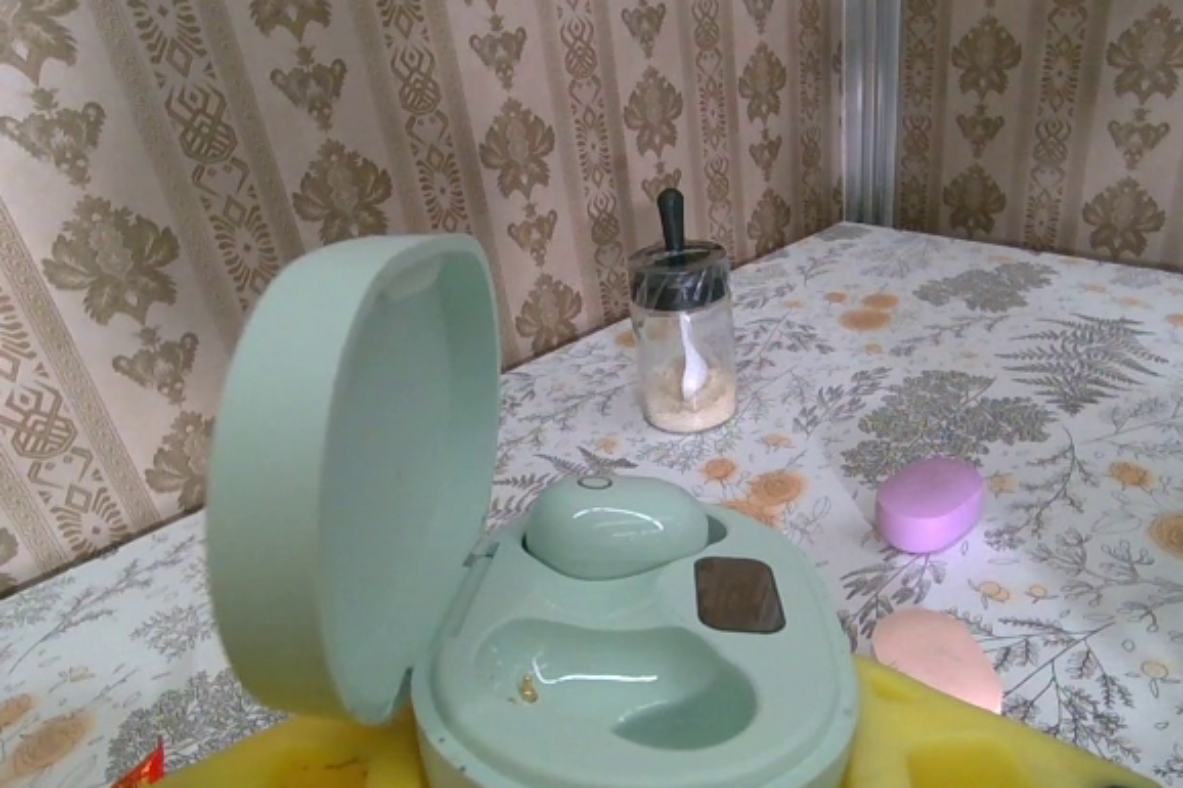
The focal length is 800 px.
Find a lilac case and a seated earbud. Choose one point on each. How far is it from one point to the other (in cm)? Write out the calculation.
Lilac case: pixel (932, 502), depth: about 38.5 cm
Seated earbud: pixel (594, 529), depth: about 8.6 cm
Gap across the image: about 15.4 cm
Depth gap = 38.5 - 8.6 = 29.9 cm
Straight-line distance = sqrt(gap across the image^2 + depth gap^2) = sqrt(15.4^2 + 29.9^2) = 33.6 cm
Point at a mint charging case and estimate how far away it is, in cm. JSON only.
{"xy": [664, 723], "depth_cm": 6.7}
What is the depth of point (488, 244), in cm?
61.0
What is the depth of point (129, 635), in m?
0.408
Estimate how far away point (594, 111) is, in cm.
64.1
